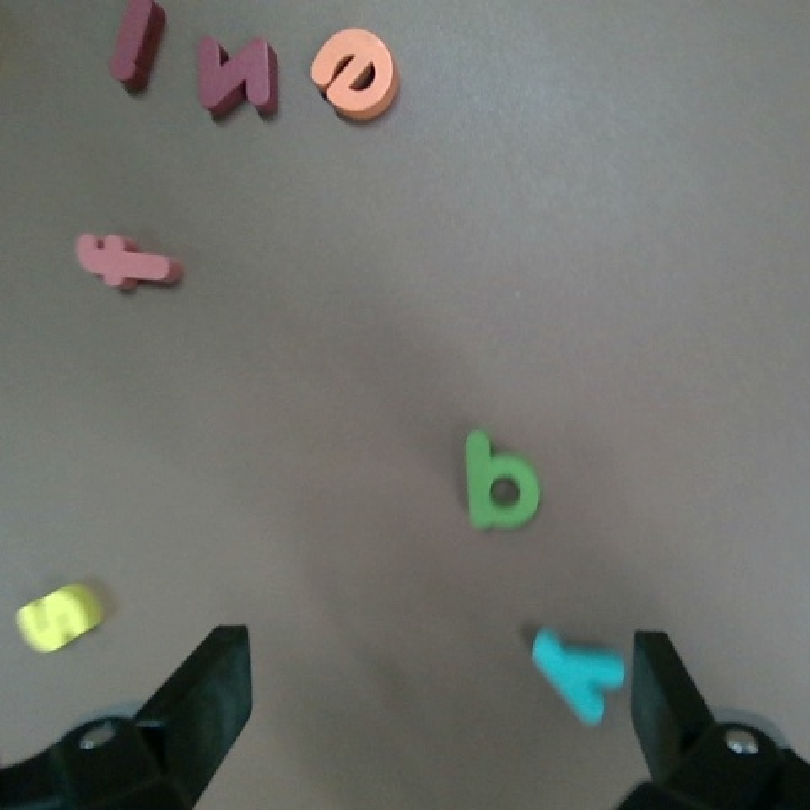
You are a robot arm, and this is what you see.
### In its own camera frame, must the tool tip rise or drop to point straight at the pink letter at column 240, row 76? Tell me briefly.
Up, toward the pink letter at column 240, row 76.

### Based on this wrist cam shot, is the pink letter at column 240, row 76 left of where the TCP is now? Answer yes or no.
Yes

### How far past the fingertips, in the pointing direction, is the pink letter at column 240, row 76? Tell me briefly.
Roughly 69 mm.

